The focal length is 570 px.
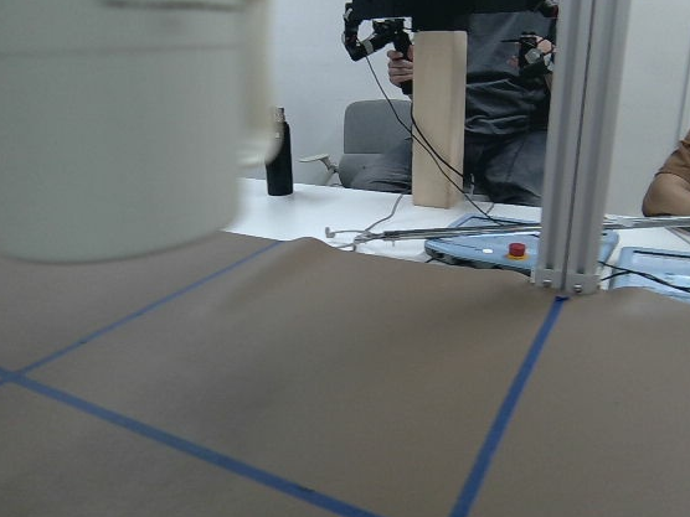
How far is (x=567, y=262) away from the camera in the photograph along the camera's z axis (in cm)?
60.8

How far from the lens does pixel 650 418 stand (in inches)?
16.58

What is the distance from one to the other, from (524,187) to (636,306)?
35.00 inches

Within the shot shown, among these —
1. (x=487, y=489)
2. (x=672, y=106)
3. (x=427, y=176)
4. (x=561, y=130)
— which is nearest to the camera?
(x=487, y=489)

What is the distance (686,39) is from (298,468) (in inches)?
91.03

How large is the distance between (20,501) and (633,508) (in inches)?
14.92

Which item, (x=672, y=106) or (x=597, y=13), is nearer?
(x=597, y=13)

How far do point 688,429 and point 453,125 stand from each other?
98.4 cm

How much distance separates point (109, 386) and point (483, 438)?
0.310 meters

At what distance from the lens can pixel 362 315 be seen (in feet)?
1.966

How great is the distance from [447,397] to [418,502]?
0.115 m

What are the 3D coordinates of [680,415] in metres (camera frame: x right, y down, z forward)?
(0.250, 0.117, 0.421)

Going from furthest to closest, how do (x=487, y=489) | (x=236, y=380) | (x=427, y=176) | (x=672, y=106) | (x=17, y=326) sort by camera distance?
(x=672, y=106) > (x=427, y=176) > (x=17, y=326) > (x=236, y=380) > (x=487, y=489)

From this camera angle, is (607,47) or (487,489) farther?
(607,47)

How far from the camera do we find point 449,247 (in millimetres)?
999

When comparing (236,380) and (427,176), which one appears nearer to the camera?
(236,380)

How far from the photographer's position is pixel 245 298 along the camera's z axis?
2.137 feet

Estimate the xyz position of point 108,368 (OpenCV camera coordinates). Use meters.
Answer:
(-0.210, 0.098, 0.522)

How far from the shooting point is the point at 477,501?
1.166 ft

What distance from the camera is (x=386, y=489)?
36.8 cm

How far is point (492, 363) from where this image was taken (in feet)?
1.642

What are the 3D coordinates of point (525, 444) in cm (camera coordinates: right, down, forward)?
(12.6, 13.0, 40.2)

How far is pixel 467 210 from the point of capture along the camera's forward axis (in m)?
1.313
